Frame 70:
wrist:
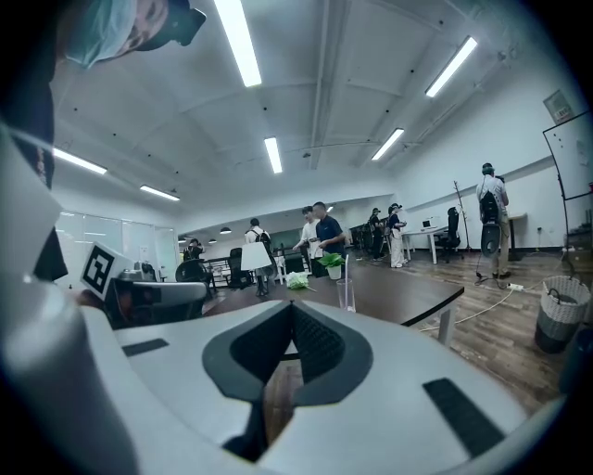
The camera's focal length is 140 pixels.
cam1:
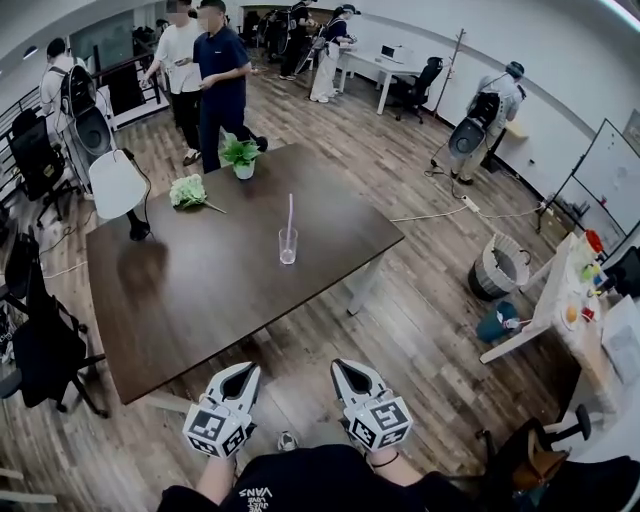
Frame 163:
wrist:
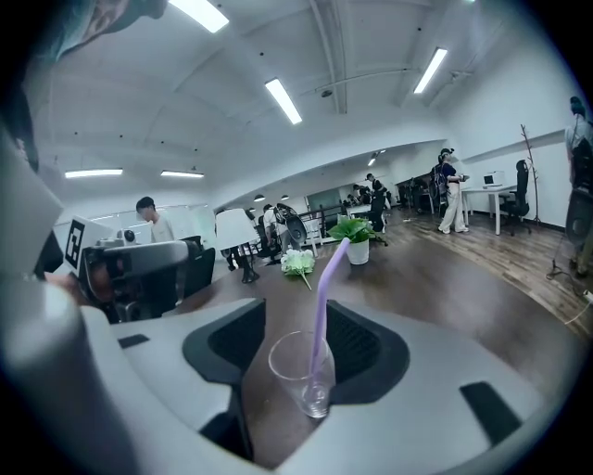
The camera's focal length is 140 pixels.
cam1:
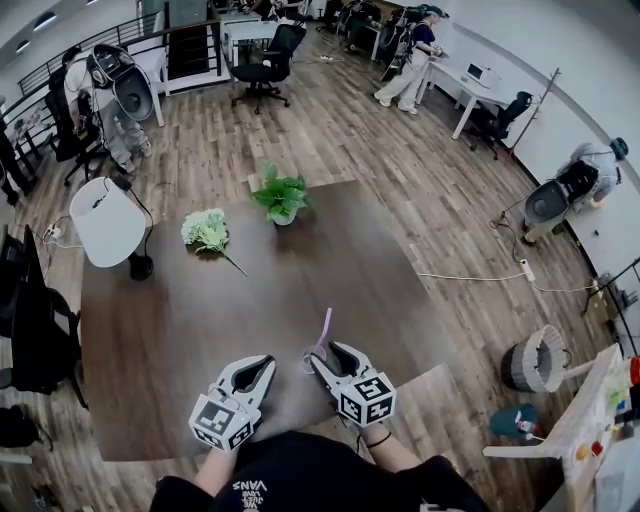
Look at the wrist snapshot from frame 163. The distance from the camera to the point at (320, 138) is 11 feet.
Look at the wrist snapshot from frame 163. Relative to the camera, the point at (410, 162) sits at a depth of 14 feet.
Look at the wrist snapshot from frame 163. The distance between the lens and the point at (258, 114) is 9 feet.
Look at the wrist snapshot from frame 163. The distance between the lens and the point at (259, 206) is 18 feet.
